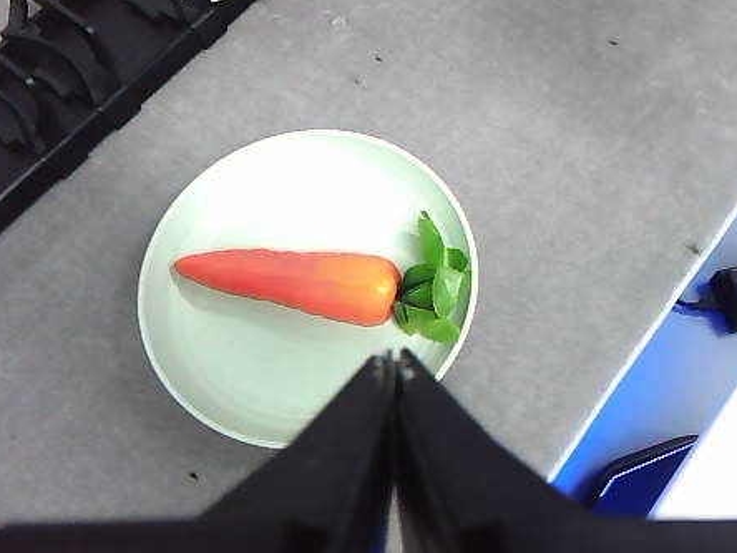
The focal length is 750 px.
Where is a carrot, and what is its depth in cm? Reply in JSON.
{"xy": [337, 286], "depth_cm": 43.2}
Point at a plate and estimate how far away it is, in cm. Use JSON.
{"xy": [253, 369], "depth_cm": 44.5}
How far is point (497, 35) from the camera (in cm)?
53.6
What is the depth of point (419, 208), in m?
0.470
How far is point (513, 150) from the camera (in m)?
0.494
